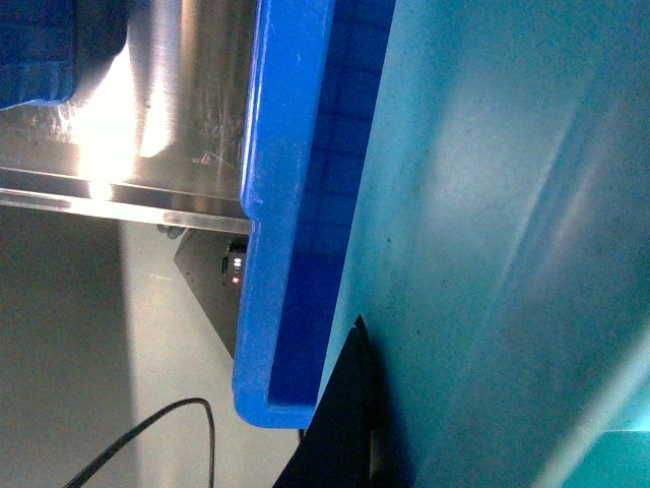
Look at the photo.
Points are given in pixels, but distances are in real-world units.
The distance from pixel x=444, y=179 to pixel x=257, y=200 is 3.6 inches.
The straight-line distance between pixel x=435, y=373 and pixel x=438, y=111 is 1.7 inches.
Between pixel x=257, y=200 and pixel x=435, y=373, the lens is nearest to pixel x=435, y=373.
In this image, the depth of pixel x=382, y=427 is roughly 2.8 inches.
From the lens, pixel x=444, y=179 is about 2.7 inches away.
Seen from the camera, pixel x=376, y=406 lies at a depth of 3.0 inches.
From pixel x=376, y=406 to pixel x=382, y=427 it is 0.2 inches.
